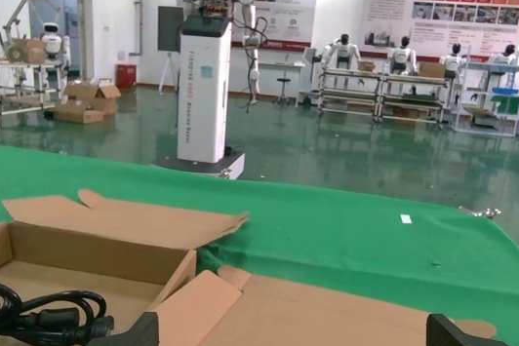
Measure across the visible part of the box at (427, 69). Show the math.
True span ≈ 40.3 cm
Endpoints: (419, 68), (444, 71)
Span in pixels = √((444 − 419)² + (71 − 68)²) = 25 px
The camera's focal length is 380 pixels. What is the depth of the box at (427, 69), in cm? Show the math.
Distance from the camera = focal length × true span ÷ span in pixels = 380 × 40.3 ÷ 25 = 612.6 cm
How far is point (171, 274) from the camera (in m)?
0.446
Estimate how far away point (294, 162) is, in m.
3.808
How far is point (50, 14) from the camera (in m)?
5.798
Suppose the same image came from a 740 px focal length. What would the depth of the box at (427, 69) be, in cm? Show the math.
Distance from the camera = focal length × true span ÷ span in pixels = 740 × 40.3 ÷ 25 = 1192.9 cm
